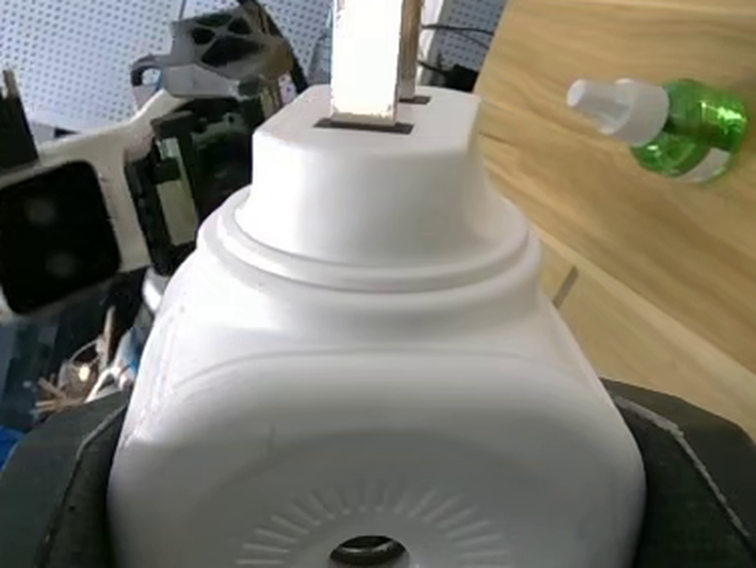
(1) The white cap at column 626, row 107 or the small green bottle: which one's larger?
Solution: Size-wise, of the white cap at column 626, row 107 and the small green bottle, the bigger one is the small green bottle.
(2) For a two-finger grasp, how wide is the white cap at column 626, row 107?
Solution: The white cap at column 626, row 107 is roughly 0.9 in across.
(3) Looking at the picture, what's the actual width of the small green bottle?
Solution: The width across the small green bottle works out to 1.4 in.
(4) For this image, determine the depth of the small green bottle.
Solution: In this image, the depth of the small green bottle is roughly 13.7 in.
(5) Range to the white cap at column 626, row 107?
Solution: The z-distance from the camera to the white cap at column 626, row 107 is 13.5 in.
